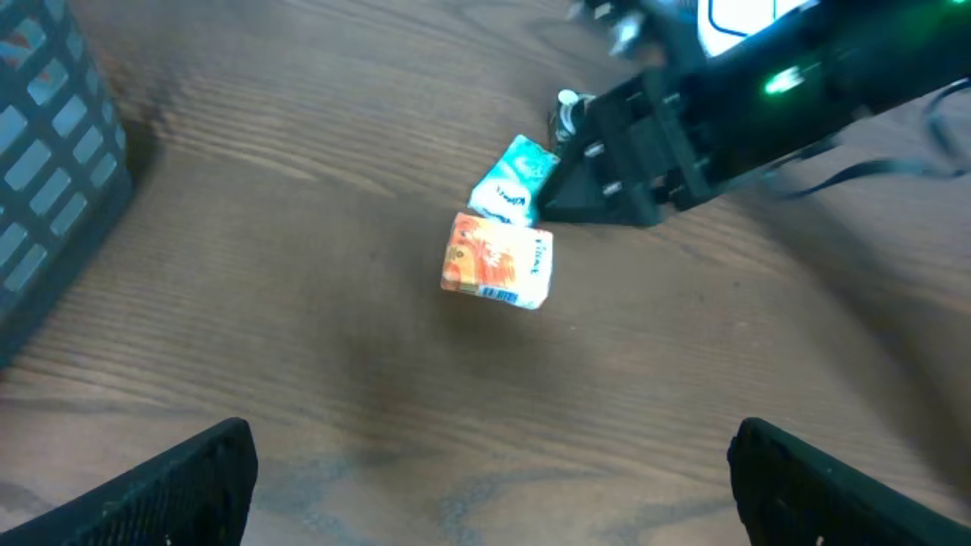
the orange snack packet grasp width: 0.075 m
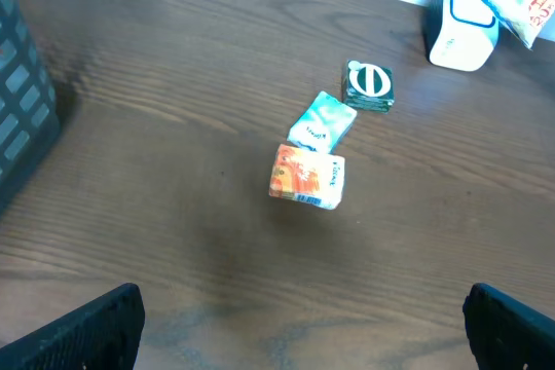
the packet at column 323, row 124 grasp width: 0.048 m
